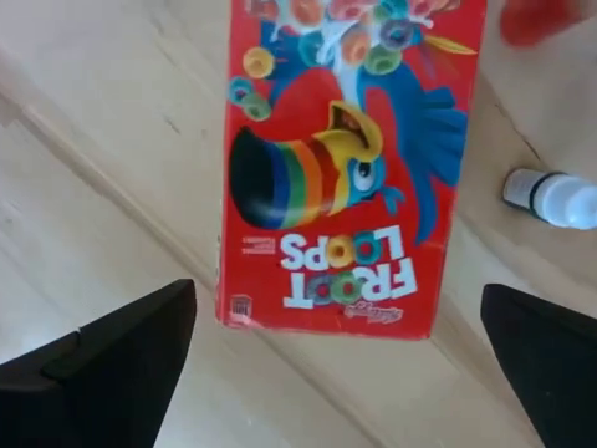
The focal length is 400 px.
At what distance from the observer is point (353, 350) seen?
18.1 cm

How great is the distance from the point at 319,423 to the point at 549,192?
0.142 m

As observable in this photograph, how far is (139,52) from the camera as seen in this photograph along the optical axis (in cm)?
15.5

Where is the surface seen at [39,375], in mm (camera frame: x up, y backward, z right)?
(-22, -59, -38)

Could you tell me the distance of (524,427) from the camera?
0.620 feet

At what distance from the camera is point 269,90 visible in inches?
4.67

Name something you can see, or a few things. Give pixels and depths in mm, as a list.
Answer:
- red cereal box (346,162): 123 mm
- white-capped bottle (560,198): 130 mm

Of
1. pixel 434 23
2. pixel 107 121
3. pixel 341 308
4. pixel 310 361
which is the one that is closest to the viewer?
pixel 434 23

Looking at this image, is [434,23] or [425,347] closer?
[434,23]

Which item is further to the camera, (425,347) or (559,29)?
(425,347)

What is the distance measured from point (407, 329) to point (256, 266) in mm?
55

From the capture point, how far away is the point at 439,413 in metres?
0.188

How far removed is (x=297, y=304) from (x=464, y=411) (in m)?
0.113

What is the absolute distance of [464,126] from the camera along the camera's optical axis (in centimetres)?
11.9

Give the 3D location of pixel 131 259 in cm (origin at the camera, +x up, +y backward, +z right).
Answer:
(-1.5, -17.4, -7.2)

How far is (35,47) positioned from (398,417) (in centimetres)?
22.1

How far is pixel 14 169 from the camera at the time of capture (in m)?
0.167

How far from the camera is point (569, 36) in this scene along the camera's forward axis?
150 mm
